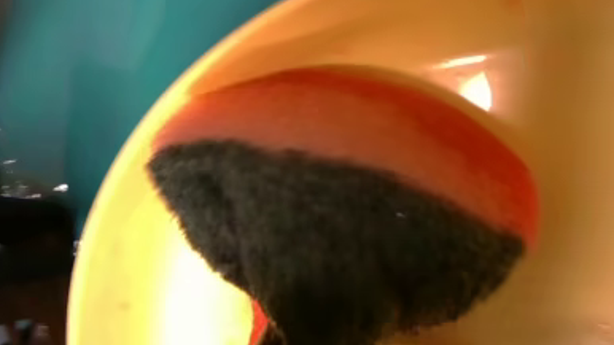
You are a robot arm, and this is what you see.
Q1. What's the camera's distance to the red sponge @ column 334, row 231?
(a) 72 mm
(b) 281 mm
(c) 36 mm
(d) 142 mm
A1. (a)

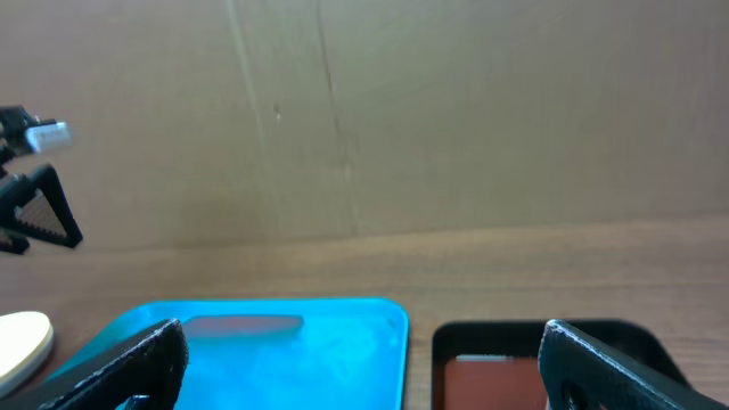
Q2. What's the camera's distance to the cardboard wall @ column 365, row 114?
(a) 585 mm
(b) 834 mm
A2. (a)

